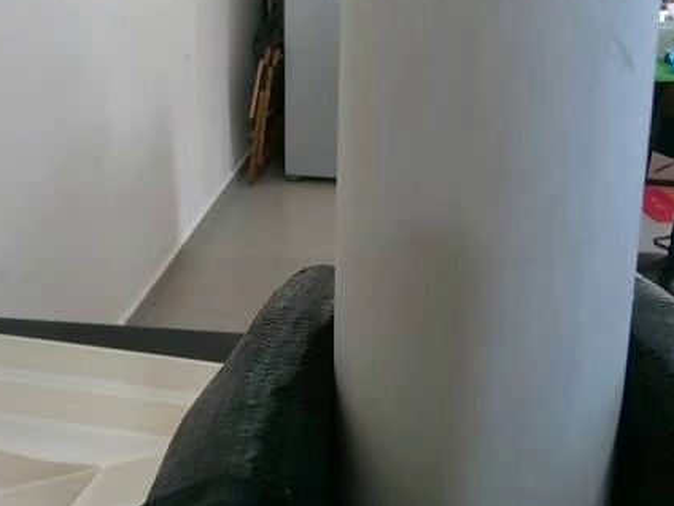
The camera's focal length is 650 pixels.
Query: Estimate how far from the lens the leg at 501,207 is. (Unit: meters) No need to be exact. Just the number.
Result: 0.05
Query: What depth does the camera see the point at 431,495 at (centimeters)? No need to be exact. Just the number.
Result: 6
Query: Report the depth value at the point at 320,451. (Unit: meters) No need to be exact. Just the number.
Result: 0.06
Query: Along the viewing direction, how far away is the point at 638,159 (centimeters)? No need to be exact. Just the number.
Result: 6
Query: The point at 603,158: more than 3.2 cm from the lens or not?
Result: Yep.
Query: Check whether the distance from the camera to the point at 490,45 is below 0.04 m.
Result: Nope.
